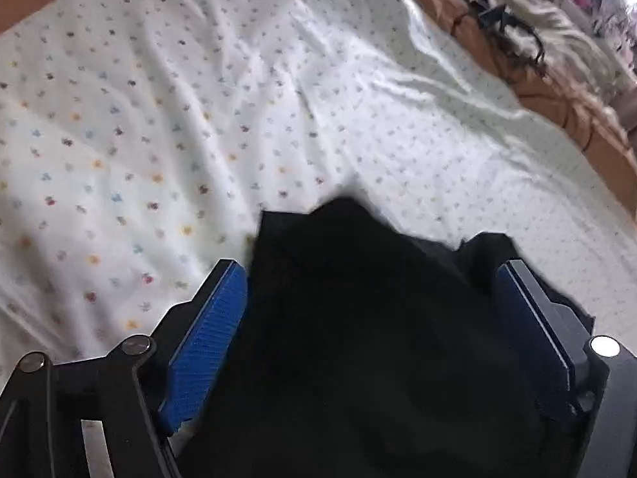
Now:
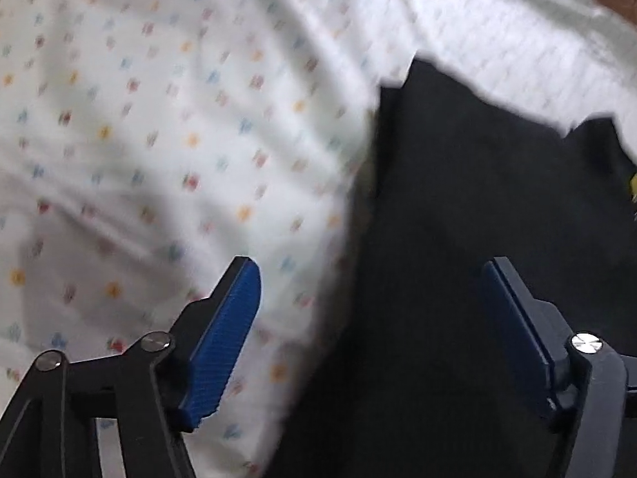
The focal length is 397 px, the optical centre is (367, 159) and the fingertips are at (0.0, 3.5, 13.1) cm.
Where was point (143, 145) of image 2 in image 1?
[55, 259]
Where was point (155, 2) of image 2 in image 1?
[76, 114]
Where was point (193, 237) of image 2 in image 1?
[91, 340]
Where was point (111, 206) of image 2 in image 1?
[30, 306]
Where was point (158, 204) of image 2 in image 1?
[65, 311]
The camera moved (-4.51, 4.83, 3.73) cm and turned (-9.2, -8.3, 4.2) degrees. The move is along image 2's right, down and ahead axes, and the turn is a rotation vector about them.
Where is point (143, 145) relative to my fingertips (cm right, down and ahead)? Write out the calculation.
Same point in image 1: (55, 259)
Lens distortion: too large to triangulate
Estimated depth ≈ 17.6 cm
Right of the camera ≈ -11.2 cm
Down from the camera ≈ -0.7 cm
From the fingertips = (right, down, depth) - fingertips = (-11.2, -0.7, 17.6) - (0.0, 3.5, 13.1) = (-11.2, -4.2, 4.5) cm
Between the fingers? no
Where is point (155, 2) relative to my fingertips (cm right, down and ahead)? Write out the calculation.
Same point in image 1: (76, 114)
Lens distortion: too large to triangulate
Estimated depth ≈ 23.6 cm
Right of the camera ≈ -15.1 cm
Down from the camera ≈ -11.1 cm
From the fingertips = (right, down, depth) - fingertips = (-15.1, -11.1, 23.6) - (0.0, 3.5, 13.1) = (-15.1, -14.6, 10.5) cm
Between the fingers? no
